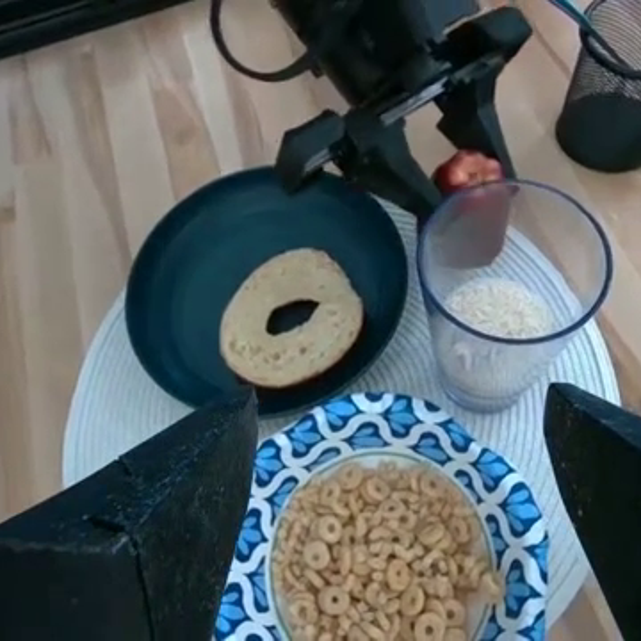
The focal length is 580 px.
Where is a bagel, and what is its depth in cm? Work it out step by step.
Position in the image: (282, 358)
Opposite edges: (226, 362), (347, 281)
Apparent size = √((347 - 226)² + (362 - 281)²) = 146 px
Actual size ≈ 9.8 cm
Depth = focal length · actual size / apparent size = 580 · 9.8 / 146 = 38.9 cm
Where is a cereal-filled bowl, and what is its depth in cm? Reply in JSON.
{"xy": [392, 543], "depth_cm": 33.3}
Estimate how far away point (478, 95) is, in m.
0.356
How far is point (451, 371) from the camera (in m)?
0.323
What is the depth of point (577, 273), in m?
0.284
